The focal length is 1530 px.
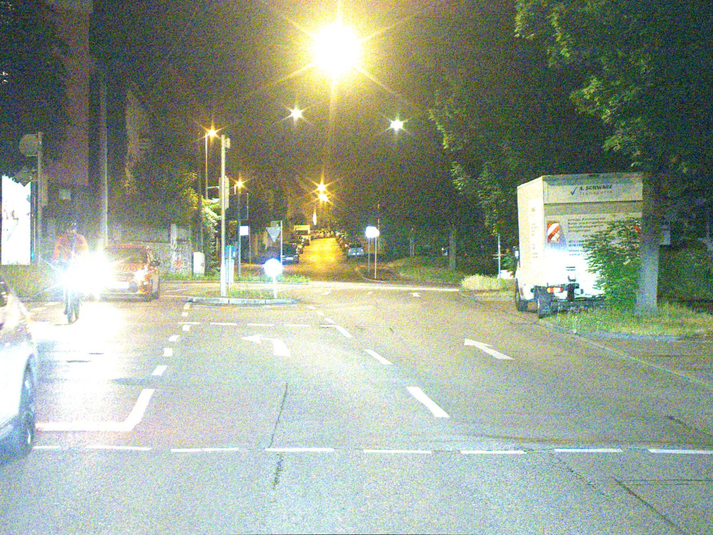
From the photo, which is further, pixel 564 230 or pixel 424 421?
pixel 564 230

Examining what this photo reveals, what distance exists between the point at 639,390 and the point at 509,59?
88.7ft

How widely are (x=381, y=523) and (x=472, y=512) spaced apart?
0.71m

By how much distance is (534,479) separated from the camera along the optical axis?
33.6ft

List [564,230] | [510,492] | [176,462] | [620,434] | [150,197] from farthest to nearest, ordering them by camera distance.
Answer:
[150,197], [564,230], [620,434], [176,462], [510,492]

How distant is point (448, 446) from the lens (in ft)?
39.0

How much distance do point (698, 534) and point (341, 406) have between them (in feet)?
22.1

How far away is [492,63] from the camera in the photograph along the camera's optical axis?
4351 cm

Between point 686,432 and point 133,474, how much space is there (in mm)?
5303

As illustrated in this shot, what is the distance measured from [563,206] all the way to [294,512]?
76.6 feet

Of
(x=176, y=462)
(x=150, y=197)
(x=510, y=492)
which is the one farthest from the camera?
(x=150, y=197)

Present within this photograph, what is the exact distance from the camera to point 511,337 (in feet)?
88.8

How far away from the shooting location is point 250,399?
50.3 ft

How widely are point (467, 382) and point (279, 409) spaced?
146 inches

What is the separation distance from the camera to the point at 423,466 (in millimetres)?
10808

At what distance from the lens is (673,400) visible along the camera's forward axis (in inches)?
624

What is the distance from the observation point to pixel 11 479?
9.99 meters

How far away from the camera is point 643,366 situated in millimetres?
20525

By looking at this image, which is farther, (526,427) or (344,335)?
(344,335)

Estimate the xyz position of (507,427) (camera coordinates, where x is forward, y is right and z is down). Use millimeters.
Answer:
(13288, 1310, 1380)

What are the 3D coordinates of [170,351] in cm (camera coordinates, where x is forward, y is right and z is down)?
(2149, -262, 118)

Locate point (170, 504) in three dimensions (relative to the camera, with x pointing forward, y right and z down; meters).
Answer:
(9.11, -1.11, 1.41)

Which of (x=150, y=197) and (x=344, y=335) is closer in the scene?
(x=344, y=335)
